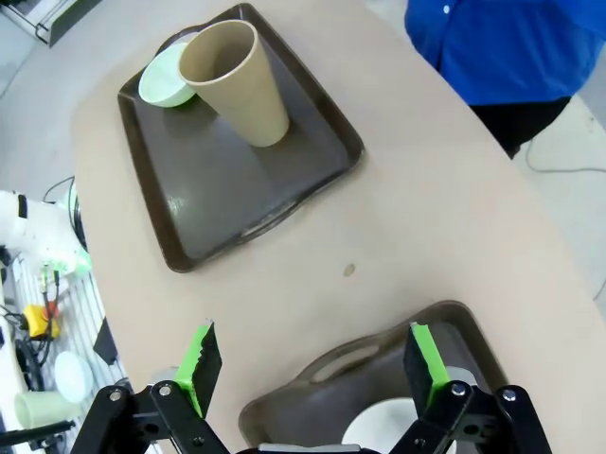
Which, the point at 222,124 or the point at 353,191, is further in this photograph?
the point at 222,124

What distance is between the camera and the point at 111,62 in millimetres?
1900

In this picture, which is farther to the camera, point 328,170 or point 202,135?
point 202,135

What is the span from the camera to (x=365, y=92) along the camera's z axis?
16.87 inches

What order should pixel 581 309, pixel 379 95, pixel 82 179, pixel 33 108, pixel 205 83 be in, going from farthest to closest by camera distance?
pixel 33 108, pixel 82 179, pixel 379 95, pixel 581 309, pixel 205 83

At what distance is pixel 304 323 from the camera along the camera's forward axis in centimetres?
38.7

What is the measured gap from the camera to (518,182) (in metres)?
0.359

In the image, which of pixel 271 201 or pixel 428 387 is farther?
pixel 271 201

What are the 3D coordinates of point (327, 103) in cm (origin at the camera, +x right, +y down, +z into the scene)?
(2.5, -16.6, 41.1)

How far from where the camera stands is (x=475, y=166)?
1.230ft

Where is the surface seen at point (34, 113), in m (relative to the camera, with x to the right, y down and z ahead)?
(-2.254, -1.000, 2.067)

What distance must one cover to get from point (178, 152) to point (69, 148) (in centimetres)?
193.8

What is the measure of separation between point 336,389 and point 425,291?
0.483ft

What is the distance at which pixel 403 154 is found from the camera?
0.399 m

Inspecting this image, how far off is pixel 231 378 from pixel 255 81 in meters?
0.340

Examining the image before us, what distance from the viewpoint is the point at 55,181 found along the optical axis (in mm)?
1771

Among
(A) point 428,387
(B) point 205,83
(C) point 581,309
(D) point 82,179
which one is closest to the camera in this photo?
(A) point 428,387

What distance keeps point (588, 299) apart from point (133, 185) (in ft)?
2.160

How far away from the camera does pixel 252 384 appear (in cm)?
38.5

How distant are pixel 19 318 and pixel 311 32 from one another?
2.820ft

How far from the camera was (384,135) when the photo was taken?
41.0cm

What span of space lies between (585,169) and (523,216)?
1.214 m

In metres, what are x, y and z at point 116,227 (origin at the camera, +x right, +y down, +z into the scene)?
(-0.300, -0.012, 0.484)
